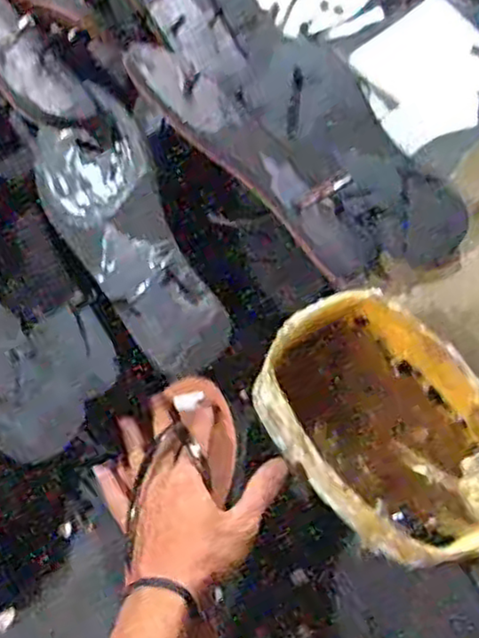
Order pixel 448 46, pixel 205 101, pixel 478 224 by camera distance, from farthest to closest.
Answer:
1. pixel 448 46
2. pixel 478 224
3. pixel 205 101

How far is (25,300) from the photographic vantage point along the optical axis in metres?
0.522

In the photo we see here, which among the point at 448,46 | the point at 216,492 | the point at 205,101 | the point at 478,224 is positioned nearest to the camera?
the point at 216,492

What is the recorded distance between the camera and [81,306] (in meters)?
0.534

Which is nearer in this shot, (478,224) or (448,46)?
(478,224)

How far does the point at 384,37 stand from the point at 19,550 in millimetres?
617

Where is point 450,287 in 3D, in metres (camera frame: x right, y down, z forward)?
(0.170, -0.023, 0.605)

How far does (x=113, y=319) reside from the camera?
53.7 centimetres

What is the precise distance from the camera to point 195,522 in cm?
44.7

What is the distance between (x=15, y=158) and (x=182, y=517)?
0.312m

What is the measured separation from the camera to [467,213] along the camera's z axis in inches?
25.14

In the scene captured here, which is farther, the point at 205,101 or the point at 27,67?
the point at 205,101

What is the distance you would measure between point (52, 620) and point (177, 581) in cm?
15.1

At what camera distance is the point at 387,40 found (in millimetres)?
755

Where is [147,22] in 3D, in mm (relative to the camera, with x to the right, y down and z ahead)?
(-87, -263, 630)

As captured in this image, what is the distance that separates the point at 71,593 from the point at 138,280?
0.253 meters

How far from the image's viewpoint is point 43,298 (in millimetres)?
527

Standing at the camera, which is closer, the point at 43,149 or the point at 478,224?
the point at 43,149

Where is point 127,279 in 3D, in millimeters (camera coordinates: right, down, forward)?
(-90, -30, 534)

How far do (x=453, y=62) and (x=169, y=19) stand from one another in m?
0.294

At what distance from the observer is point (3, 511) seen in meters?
0.499

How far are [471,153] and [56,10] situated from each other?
15.10 inches

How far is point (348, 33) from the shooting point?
0.763 metres
